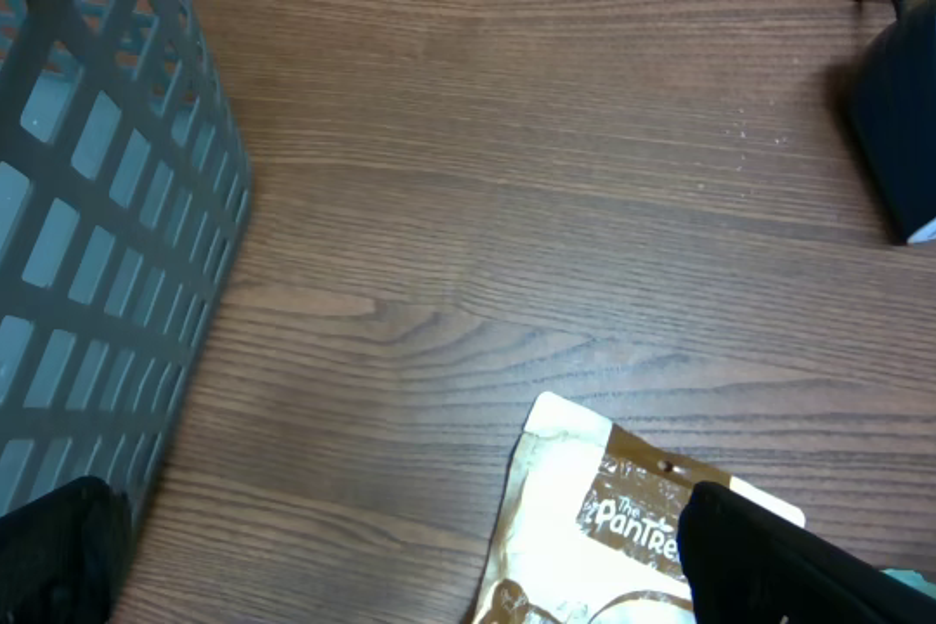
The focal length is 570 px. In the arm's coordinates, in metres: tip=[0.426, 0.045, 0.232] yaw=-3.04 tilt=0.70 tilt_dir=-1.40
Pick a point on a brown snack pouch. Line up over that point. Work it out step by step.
Brown snack pouch: at (585, 569)
Where the gripper would land: (411, 471)
Offset right in the image ≈ 0.094 m
Offset up in the image ≈ -0.051 m
Image right, in the arm's axes = (cos(yaw), sin(yaw)) = (cos(-3.04), sin(-3.04)) = (-0.995, -0.101)
Image up, in the arm's axes = (-sin(yaw), cos(yaw)) = (0.101, -0.995)
Move = offset right × image right + offset up × image up = 0.094 × (-0.995, -0.101) + (-0.051) × (0.101, -0.995) = (-0.099, 0.041) m
New position = tip + move = (0.426, 0.045) + (-0.099, 0.041) = (0.327, 0.086) m
Length of the move = √((-0.099)² + 0.041²) = 0.107 m
Already lined up (within 0.02 m)? 0.107 ≥ 0.02, so no
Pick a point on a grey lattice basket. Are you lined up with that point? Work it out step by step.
Grey lattice basket: at (42, 172)
Where the gripper would land: (411, 471)
Offset right in the image ≈ -0.104 m
Offset up in the image ≈ 0.089 m
Image right, in the arm's axes = (cos(yaw), sin(yaw)) = (cos(-3.04), sin(-3.04)) = (-0.995, -0.101)
Image up, in the arm's axes = (-sin(yaw), cos(yaw)) = (0.101, -0.995)
Move = offset right × image right + offset up × image up = -0.104 × (-0.995, -0.101) + 0.089 × (0.101, -0.995) = (0.112, -0.078) m
New position = tip + move = (0.426, 0.045) + (0.112, -0.078) = (0.538, -0.033) m
Length of the move = √(0.112² + (-0.078)²) = 0.136 m
Lined up (within 0.02 m)? 0.136 ≥ 0.02, so no
